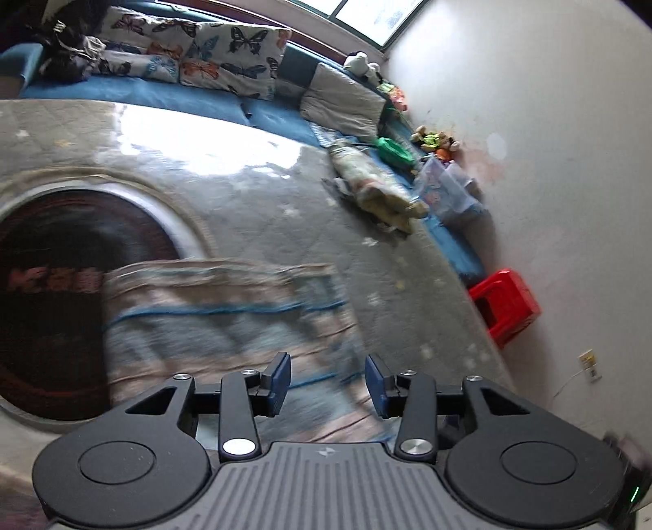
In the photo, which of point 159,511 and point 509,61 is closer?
point 159,511

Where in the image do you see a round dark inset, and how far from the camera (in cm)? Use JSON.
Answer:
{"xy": [69, 261], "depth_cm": 18.4}

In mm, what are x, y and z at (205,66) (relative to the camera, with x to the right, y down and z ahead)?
(-661, -1176, 1202)

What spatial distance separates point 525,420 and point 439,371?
31.6cm

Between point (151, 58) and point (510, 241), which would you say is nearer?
point (151, 58)

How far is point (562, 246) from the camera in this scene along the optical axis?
50.71 inches

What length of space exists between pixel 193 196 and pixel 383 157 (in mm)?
1709

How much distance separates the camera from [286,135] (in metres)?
1.319

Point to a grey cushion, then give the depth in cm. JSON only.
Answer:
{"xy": [342, 102], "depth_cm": 172.8}

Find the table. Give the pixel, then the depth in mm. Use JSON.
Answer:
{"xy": [265, 212], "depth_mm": 357}

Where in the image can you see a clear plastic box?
(446, 189)

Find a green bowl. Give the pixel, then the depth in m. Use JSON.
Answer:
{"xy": [393, 148], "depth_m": 1.884}

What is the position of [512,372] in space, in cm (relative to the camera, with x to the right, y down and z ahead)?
(107.0, 50.1, 149.3)

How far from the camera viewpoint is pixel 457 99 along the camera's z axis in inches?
69.87

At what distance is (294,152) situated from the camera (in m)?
0.502

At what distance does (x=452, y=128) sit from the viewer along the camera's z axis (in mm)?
1836

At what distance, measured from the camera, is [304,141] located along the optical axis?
1.383 m

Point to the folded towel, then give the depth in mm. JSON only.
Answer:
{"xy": [228, 326], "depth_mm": 209}

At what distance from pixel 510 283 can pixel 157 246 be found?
1450mm

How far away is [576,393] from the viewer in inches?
45.45

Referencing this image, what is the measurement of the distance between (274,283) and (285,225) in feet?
0.450

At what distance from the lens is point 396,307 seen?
38.7 cm

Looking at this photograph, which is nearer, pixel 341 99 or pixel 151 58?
pixel 151 58
